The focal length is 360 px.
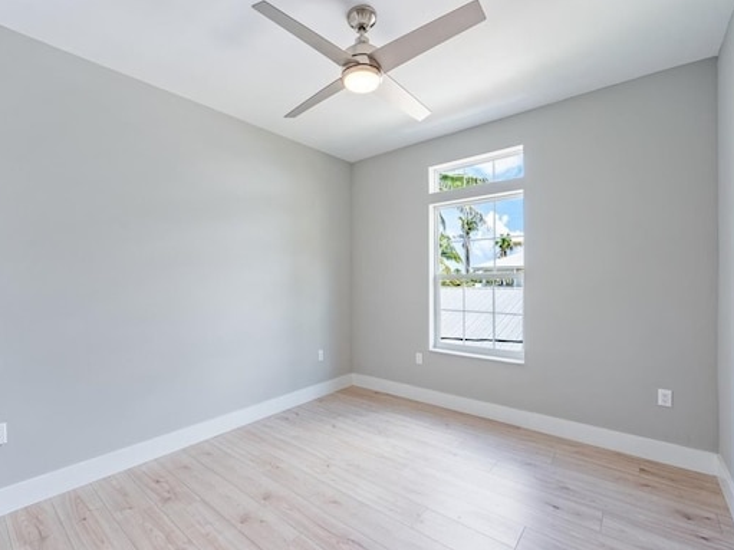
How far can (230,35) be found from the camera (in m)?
2.03

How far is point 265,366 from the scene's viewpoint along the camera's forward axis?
325cm

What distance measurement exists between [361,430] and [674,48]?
10.8ft

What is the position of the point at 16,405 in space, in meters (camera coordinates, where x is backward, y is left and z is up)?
(-1.85, 1.94, -0.72)

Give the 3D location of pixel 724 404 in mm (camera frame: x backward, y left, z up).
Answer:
(-2259, -2053, -754)

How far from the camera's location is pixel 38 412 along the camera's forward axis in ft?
6.30

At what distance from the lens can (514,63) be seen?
2467 millimetres

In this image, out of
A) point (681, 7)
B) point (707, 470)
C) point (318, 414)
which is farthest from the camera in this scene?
point (318, 414)

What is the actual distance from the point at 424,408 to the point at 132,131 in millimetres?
3305

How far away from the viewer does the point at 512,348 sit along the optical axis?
327cm

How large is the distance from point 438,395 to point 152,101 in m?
3.45

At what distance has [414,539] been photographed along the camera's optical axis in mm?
1729

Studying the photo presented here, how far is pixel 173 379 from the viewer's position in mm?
2568

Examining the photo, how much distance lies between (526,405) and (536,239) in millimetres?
1366

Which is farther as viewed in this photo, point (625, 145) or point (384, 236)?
point (384, 236)

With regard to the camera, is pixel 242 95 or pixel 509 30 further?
pixel 242 95

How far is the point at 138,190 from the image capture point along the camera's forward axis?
2.42 meters

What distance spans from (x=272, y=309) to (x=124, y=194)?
4.99 feet

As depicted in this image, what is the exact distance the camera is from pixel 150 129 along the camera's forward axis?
2.49 m

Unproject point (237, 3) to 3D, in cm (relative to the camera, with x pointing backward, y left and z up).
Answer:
(-182, 66, 137)

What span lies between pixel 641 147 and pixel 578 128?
1.43 ft

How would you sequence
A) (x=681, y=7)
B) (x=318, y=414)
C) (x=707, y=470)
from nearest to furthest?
(x=681, y=7), (x=707, y=470), (x=318, y=414)

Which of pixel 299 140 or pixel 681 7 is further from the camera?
pixel 299 140
